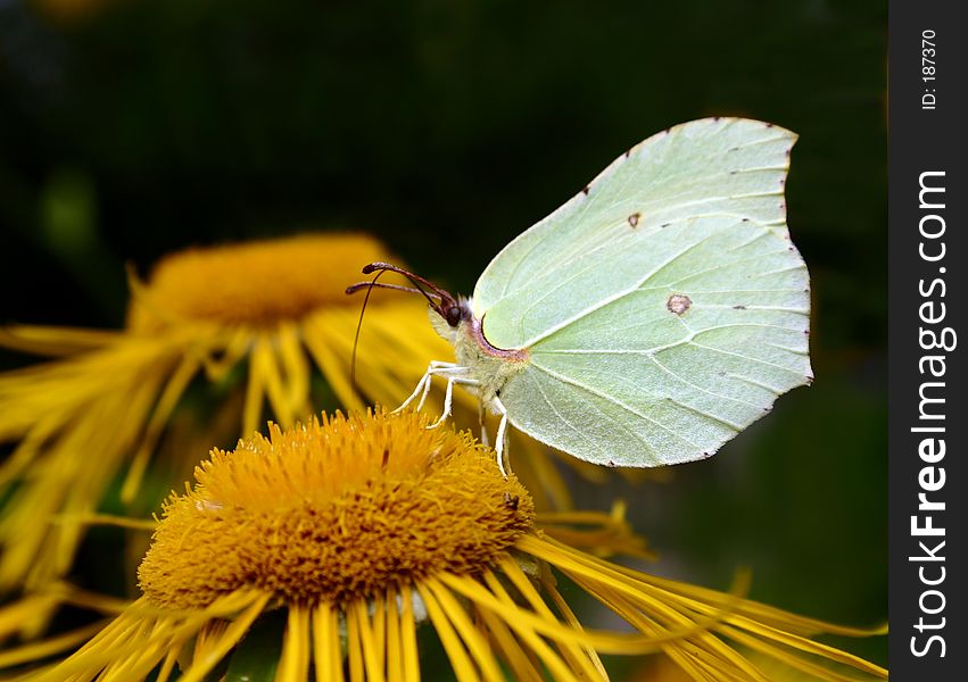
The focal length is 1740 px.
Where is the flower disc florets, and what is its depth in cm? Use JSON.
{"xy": [333, 515], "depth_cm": 14.4}
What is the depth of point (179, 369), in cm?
21.5
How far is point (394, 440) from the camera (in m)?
0.15
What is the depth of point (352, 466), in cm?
14.6
